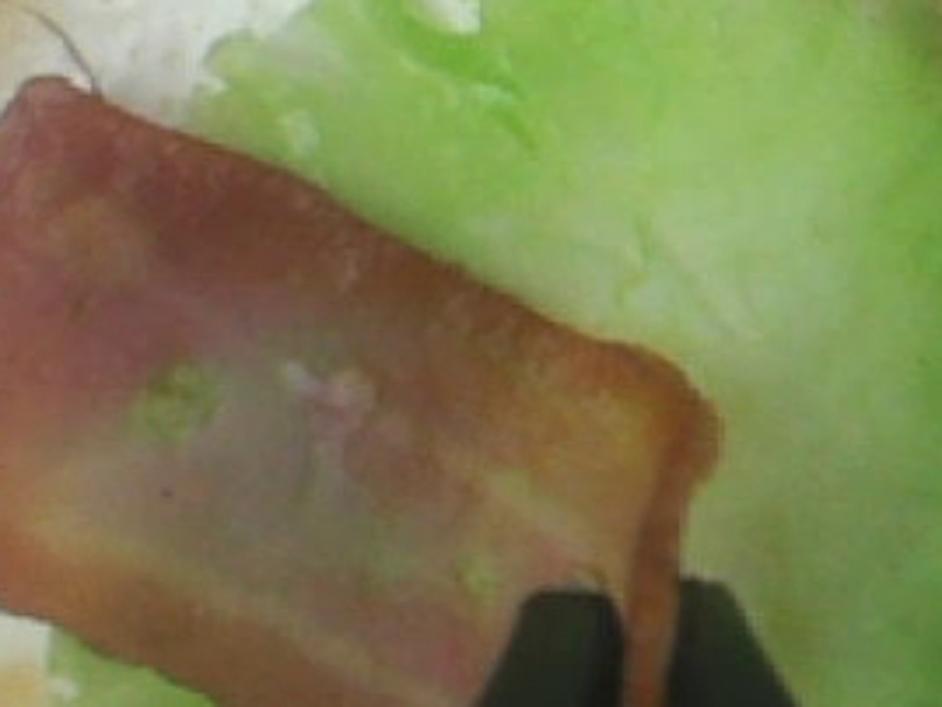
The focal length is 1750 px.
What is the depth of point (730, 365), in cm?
15.9
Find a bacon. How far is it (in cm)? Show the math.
Pixel: (152, 400)
Endpoints: (172, 678), (368, 225)
Size in the image = √((368 − 172)² + (678 − 225)²) = 494 px
True size ≈ 4.2 cm
Depth = focal length × true size ÷ size in the image = 1750 × 4.2 ÷ 494 = 14.9 cm
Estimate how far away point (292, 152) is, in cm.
15.3
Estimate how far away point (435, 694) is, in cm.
15.3
